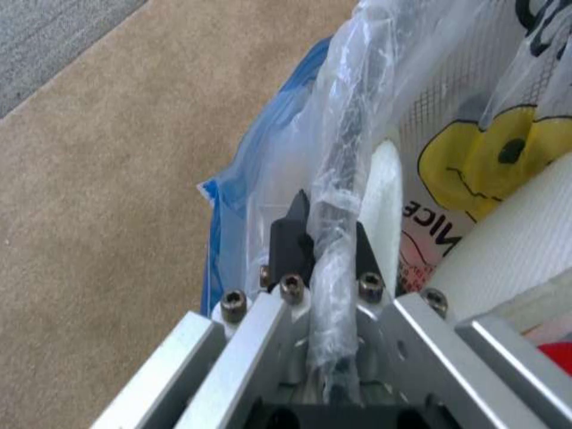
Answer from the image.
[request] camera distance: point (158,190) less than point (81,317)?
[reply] No
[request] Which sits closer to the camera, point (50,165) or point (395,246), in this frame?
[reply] Point (395,246)
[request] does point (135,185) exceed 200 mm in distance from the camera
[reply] Yes
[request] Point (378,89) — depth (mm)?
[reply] Approx. 121 mm
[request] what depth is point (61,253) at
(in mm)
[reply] Approx. 406 mm
